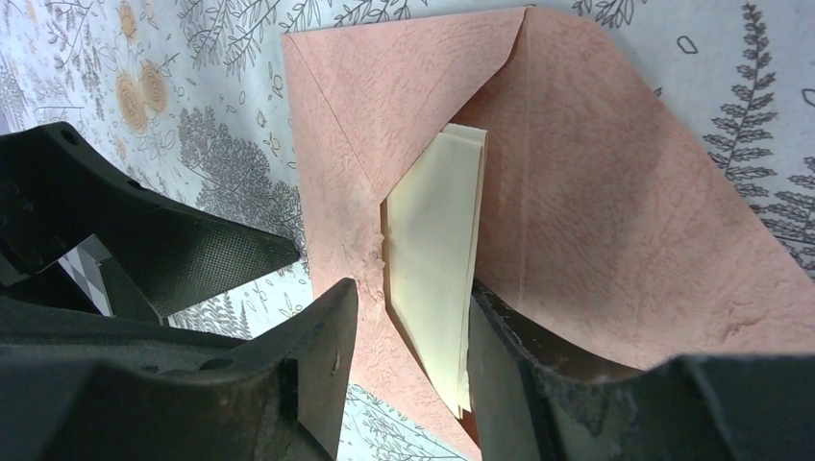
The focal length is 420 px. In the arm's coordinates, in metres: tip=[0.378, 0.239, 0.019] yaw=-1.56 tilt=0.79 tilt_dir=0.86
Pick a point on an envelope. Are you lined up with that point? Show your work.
Envelope: at (632, 256)
Where the gripper would land if lowered straight down: (417, 280)
Gap right in the picture ≈ 0.066 m
Gap up in the picture ≈ 0.025 m
Picture right, in the arm's axes = (cos(yaw), sin(yaw)) = (cos(-1.56), sin(-1.56)) = (0.011, -1.000)
Picture up, in the arm's axes = (-sin(yaw), cos(yaw)) = (1.000, 0.011)
Move = gap right × picture right + gap up × picture up = 0.066 × (0.011, -1.000) + 0.025 × (1.000, 0.011) = (0.026, -0.066) m
New position = tip + move = (0.378, 0.239) + (0.026, -0.066) = (0.404, 0.173) m
Length of the move = √(0.026² + (-0.066)²) = 0.071 m
Lined up (within 0.02 m)? 0.071 ≥ 0.02, so no
